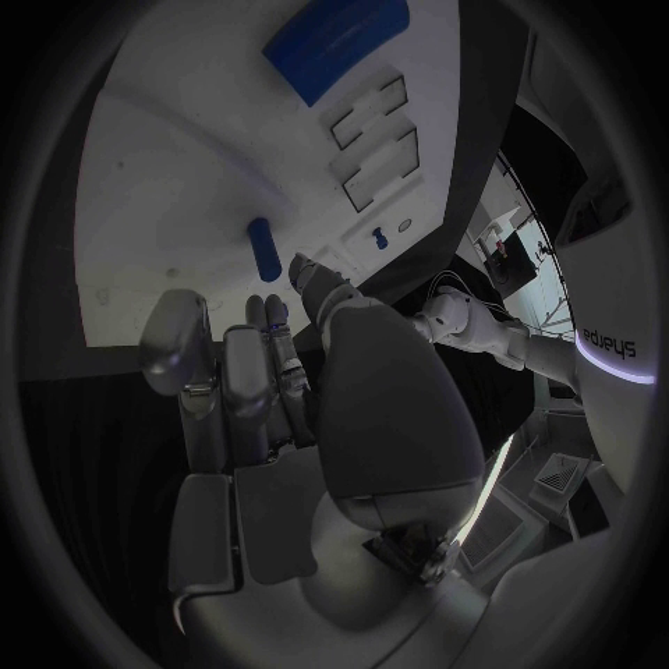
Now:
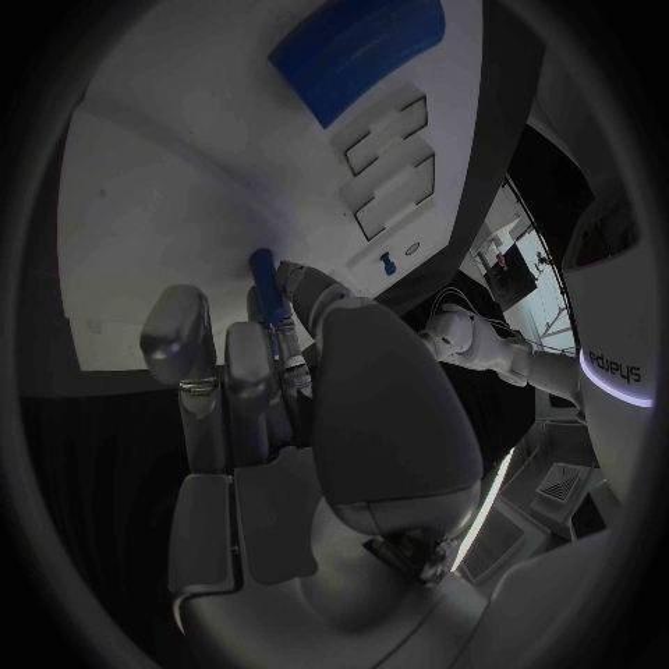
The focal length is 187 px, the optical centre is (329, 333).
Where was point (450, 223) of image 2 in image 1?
[443, 201]
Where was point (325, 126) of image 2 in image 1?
[310, 105]
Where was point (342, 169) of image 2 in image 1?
[330, 145]
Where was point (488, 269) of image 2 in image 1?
[488, 257]
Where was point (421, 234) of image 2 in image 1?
[412, 211]
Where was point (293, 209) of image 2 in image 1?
[287, 182]
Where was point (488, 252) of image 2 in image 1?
[488, 240]
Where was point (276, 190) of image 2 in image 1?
[271, 164]
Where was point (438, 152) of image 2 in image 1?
[419, 127]
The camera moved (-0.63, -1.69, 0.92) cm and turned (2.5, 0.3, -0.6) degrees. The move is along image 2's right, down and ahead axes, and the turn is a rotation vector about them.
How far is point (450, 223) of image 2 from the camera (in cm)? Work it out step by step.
In image 1: (443, 201)
Lens distortion: too large to triangulate
Depth by eye ~ 21.0 cm
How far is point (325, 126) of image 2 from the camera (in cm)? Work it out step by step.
In image 1: (310, 105)
Lens distortion: too large to triangulate
Depth by eye ~ 5.3 cm
